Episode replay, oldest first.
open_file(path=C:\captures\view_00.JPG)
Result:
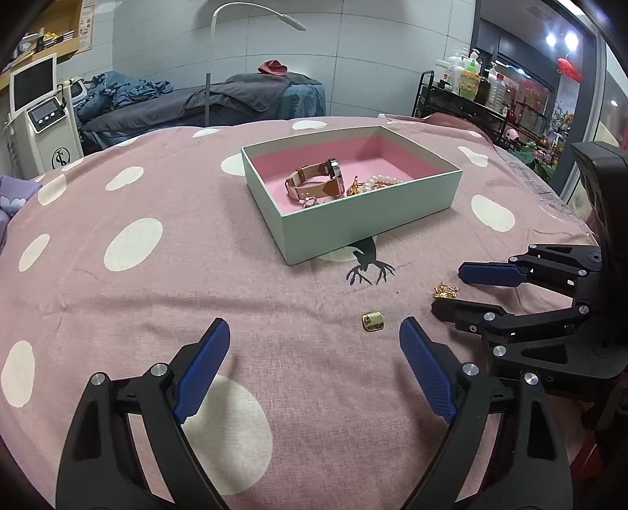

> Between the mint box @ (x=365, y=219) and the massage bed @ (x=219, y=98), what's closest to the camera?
the mint box
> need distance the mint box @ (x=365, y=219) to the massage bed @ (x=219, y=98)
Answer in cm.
~82.4 centimetres
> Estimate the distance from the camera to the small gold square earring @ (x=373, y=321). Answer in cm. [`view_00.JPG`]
~14.9 centimetres
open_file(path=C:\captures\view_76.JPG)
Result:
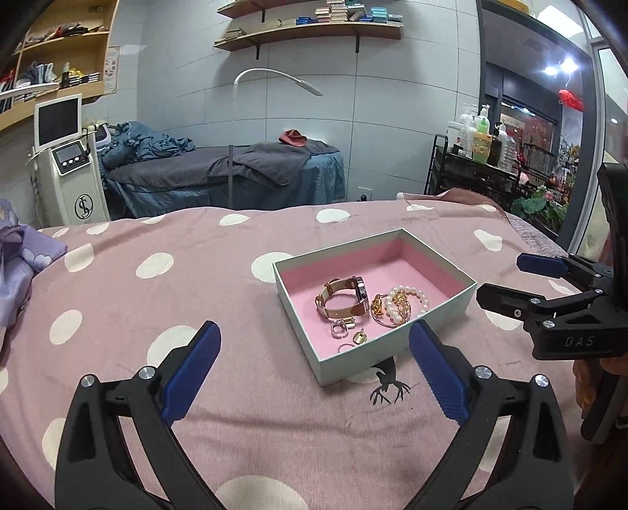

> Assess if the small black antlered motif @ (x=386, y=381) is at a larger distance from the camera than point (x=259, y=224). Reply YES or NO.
NO
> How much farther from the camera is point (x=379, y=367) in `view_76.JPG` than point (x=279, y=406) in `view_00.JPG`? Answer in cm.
10.8 centimetres
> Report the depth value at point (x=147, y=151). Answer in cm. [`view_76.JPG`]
~132.5 centimetres
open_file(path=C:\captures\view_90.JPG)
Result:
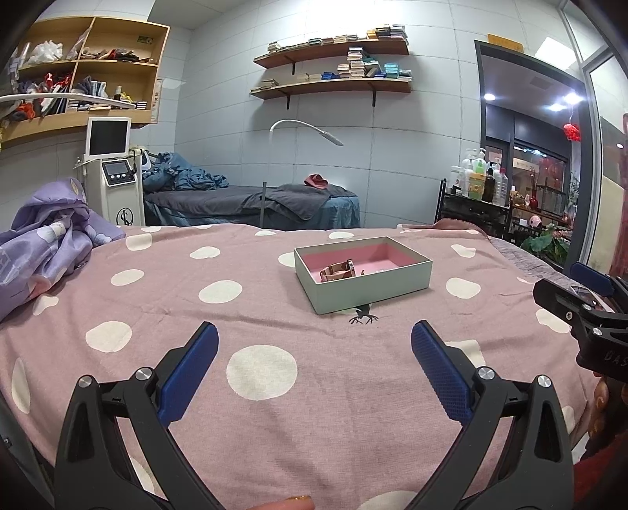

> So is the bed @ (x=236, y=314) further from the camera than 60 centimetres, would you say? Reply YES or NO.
NO
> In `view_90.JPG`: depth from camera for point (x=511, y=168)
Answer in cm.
~319.0 centimetres
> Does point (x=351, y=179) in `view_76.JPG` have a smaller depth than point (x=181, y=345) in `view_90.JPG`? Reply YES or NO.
NO
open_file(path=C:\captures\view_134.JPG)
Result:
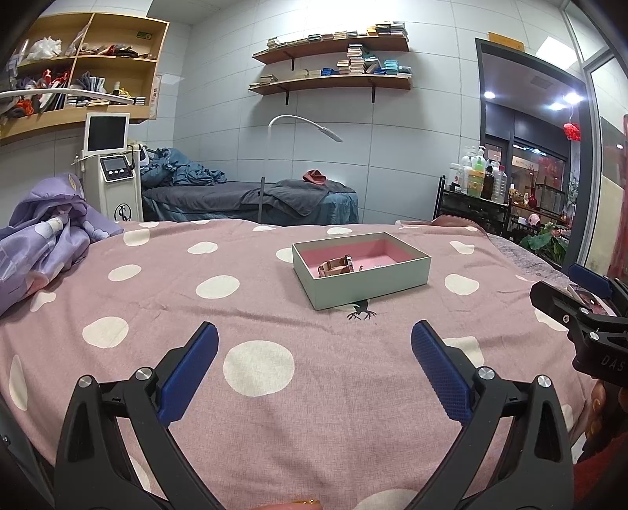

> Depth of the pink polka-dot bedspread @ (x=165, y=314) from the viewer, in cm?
~26.6 centimetres
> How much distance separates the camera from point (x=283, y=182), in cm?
~118.6 centimetres
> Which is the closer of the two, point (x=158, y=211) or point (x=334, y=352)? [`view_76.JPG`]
point (x=334, y=352)
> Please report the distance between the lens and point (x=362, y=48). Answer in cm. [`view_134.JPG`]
~112.9 centimetres
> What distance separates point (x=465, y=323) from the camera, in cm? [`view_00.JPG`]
~12.0 centimetres
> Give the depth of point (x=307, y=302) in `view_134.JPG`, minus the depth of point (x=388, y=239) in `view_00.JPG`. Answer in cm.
12.8 centimetres
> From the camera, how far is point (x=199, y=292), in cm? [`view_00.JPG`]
~15.4 centimetres
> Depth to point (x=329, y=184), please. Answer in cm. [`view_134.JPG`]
~125.8 centimetres
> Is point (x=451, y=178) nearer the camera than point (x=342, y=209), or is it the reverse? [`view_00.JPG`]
point (x=342, y=209)
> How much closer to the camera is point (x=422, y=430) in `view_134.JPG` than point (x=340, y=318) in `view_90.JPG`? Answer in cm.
17.4 centimetres
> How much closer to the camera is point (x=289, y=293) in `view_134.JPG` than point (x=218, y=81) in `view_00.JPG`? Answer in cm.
93.6 centimetres
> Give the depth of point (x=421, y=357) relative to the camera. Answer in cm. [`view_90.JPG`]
~9.7 centimetres
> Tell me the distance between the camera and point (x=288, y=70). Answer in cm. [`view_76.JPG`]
~121.8 centimetres
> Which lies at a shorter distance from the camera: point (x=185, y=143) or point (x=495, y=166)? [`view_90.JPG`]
point (x=495, y=166)
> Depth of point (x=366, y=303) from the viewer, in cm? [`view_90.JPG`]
~34.2 centimetres
